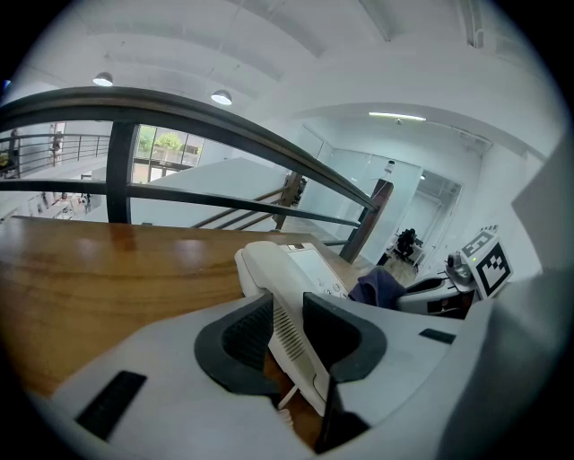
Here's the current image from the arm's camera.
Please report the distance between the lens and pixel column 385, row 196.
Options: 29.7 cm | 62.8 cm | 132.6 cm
132.6 cm
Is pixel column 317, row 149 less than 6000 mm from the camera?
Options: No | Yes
Yes
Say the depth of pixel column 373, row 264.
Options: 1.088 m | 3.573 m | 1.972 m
3.573 m
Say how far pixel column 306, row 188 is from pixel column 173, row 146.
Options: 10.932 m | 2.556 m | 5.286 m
5.286 m
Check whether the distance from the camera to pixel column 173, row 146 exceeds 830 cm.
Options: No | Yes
No
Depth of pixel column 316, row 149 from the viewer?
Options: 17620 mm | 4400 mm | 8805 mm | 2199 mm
4400 mm
